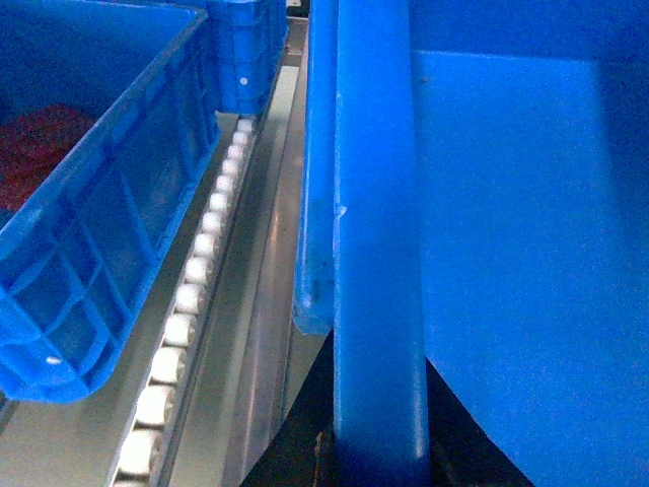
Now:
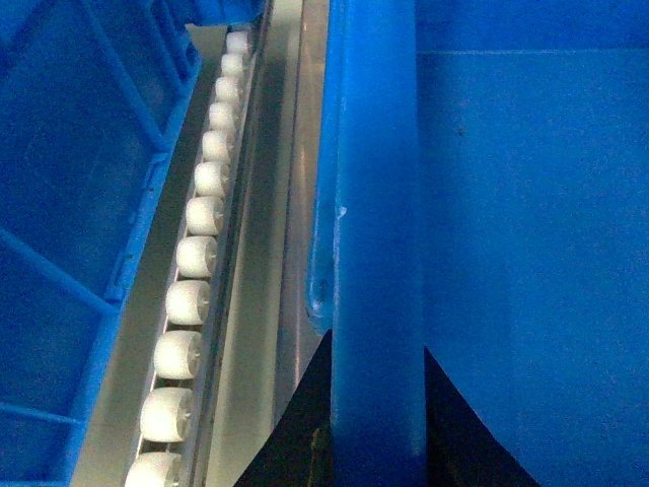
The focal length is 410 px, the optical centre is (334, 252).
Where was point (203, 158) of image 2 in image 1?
[211, 200]
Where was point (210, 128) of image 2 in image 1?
[217, 183]
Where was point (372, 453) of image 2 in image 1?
on the gripper
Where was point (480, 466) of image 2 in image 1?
on the gripper
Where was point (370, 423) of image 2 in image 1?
on the gripper
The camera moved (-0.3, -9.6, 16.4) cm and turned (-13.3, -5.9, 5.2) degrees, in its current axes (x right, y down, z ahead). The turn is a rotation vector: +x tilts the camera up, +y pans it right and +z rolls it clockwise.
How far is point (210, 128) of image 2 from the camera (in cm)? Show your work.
Same point in image 1: (217, 183)
Lens distortion: small
With the camera's turn undone = (217, 183) rotated by (13.3, 5.9, -5.2) degrees = (245, 92)
Disparity in y = 92 − 128 = -36 px
Pixels from centre = 92 − 252 = -160 px
Depth = (focal length × move down − pixels from centre × move ahead) / disparity = (410 × (-9.6) − (-160) × 16.4) / (-36) = (-3936 − (-2624)) / (-36) = -1312 / (-36) = 36.4 cm
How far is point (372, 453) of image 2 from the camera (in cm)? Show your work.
Same point in image 1: it moves with the camera, so can't triangulate
Depth ≈ 6.3 cm
